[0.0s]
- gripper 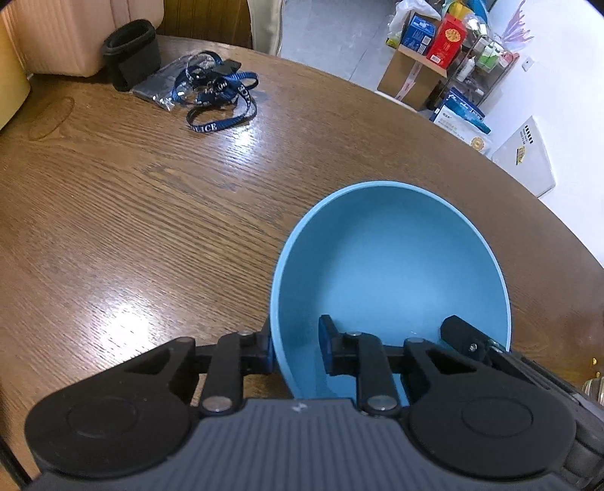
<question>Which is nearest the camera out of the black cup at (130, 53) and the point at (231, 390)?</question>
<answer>the point at (231, 390)</answer>
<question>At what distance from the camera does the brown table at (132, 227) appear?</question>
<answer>19.8 cm</answer>
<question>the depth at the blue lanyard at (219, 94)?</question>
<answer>24.2 cm</answer>
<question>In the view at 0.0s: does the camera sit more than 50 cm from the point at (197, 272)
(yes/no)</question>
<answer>no</answer>
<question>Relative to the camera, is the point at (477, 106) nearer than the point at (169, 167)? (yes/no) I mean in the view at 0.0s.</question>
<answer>no</answer>
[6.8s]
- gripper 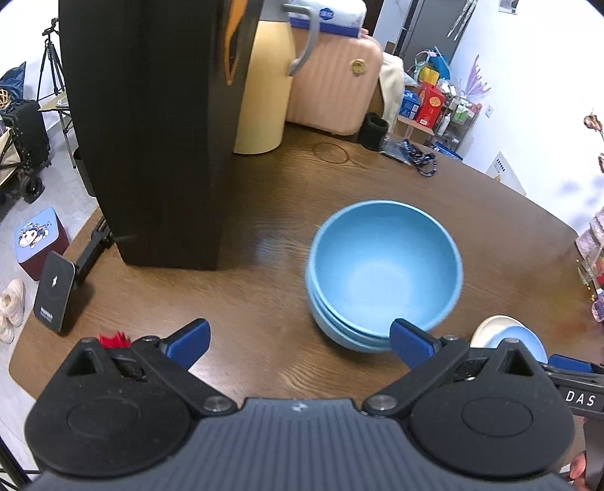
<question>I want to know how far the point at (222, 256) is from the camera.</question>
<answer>36.7 cm</answer>
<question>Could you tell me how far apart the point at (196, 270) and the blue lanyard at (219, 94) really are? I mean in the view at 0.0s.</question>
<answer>17.7 cm</answer>
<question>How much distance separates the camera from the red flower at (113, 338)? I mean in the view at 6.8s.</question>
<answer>24.3 cm</answer>
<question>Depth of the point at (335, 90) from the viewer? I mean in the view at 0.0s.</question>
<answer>29.8 cm</answer>
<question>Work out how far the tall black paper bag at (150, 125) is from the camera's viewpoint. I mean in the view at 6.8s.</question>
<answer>17.7 cm</answer>
